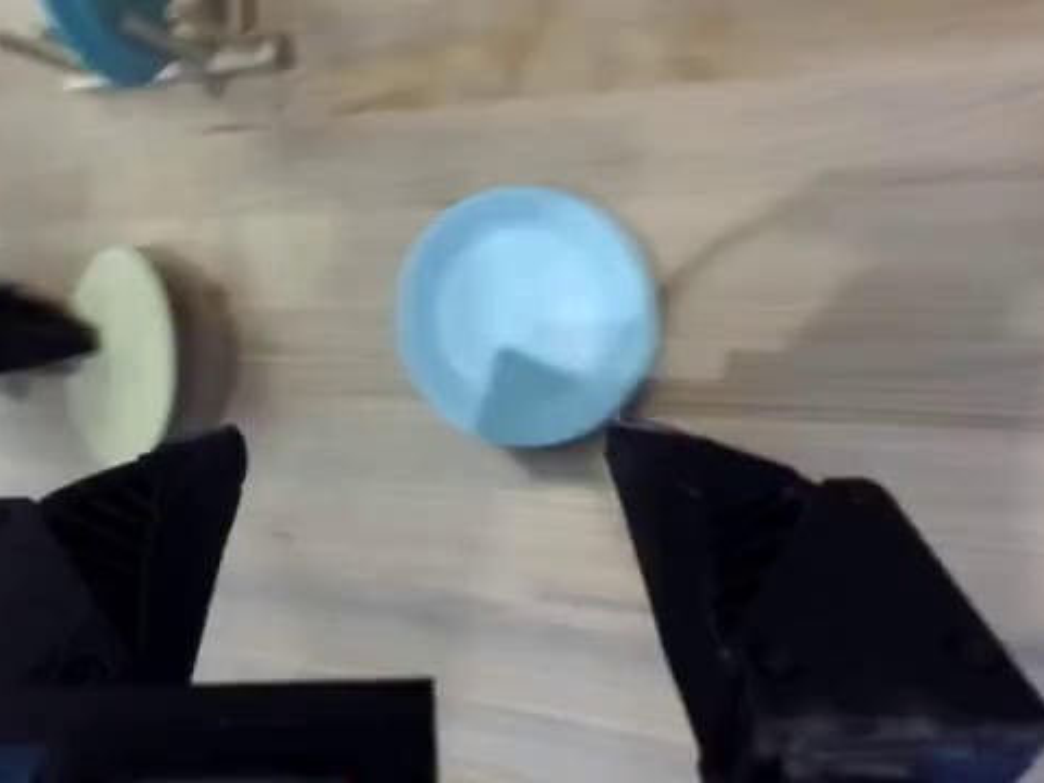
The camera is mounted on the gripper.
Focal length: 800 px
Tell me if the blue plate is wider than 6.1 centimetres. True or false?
True.
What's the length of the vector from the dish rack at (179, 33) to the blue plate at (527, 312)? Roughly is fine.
21 centimetres.
